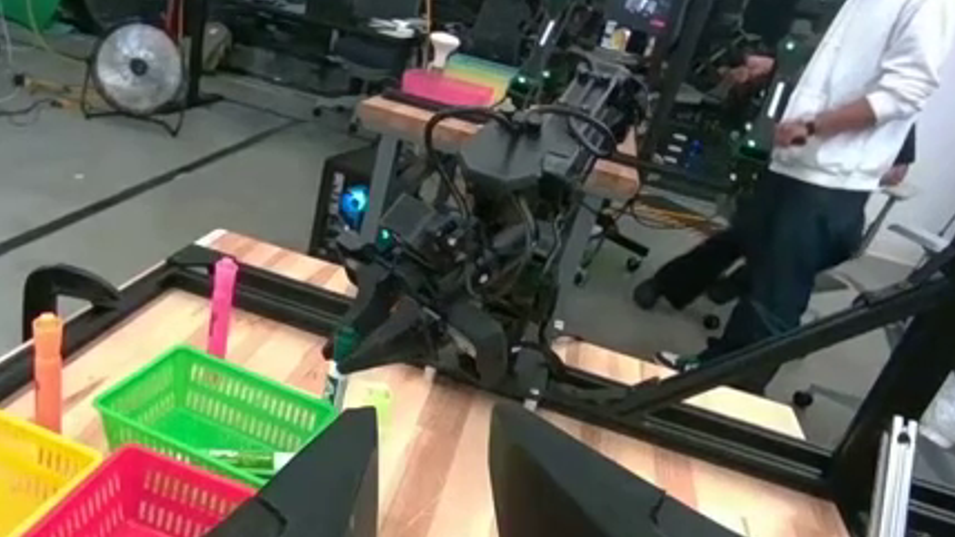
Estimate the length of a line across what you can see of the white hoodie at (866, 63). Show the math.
Actual span ~ 28.1 cm
Edges: (825, 39), (927, 98)
Span in pixels = sqrt((927 - 825)**2 + (98 - 39)**2) = 118 px
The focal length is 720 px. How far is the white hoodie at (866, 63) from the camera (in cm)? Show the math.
Depth = focal length * actual span / span in pixels = 720 * 28.1 / 118 = 171.5 cm
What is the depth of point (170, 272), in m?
0.810
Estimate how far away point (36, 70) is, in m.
4.463
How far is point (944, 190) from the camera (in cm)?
349.7
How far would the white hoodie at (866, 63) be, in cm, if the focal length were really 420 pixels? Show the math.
Depth = focal length * actual span / span in pixels = 420 * 28.1 / 118 = 100.0 cm
